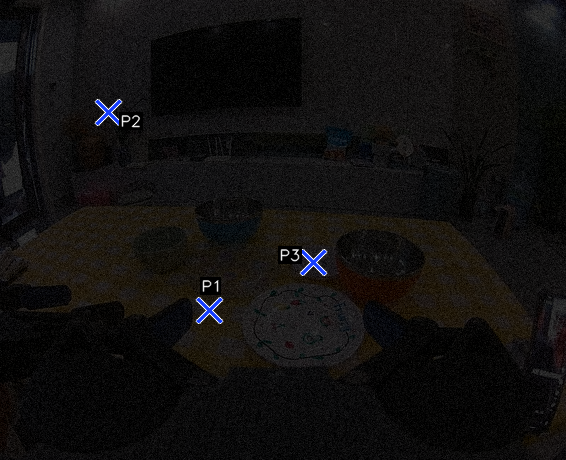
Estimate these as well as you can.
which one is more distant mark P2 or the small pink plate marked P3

Mark P2, I'd say.

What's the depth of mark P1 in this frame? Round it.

The camera is 0.3 m from mark P1.

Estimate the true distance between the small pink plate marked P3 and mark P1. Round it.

approx 0.2 m

